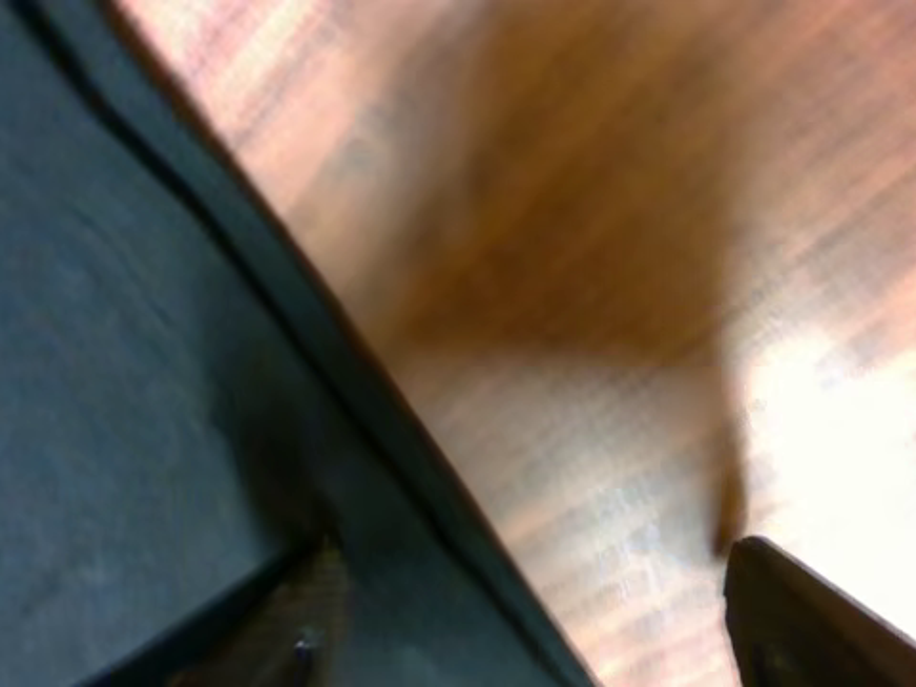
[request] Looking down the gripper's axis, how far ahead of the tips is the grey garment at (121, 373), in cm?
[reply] 1.0
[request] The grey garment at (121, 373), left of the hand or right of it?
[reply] left
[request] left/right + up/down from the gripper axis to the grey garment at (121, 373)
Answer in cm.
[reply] left 6.2 / up 2.8
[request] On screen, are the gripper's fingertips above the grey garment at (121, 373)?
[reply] no
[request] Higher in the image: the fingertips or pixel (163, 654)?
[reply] the fingertips
